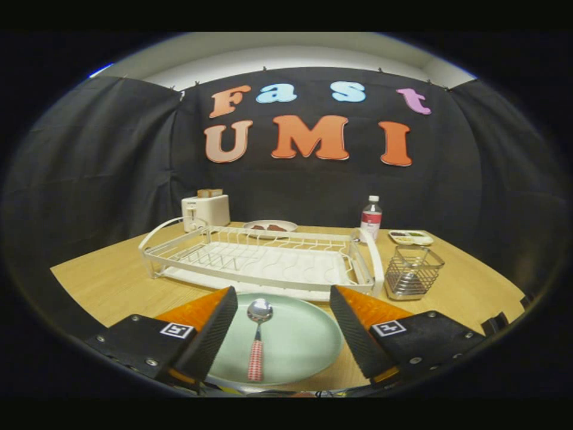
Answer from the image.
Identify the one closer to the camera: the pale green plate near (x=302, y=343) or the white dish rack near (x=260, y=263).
The pale green plate
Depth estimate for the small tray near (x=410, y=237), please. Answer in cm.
57.6 cm
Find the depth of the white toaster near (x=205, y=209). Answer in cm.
65.1 cm
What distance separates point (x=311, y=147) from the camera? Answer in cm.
80.6 cm
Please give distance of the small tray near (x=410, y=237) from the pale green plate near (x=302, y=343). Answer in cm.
57.5 cm
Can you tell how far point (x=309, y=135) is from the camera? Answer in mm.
799 mm
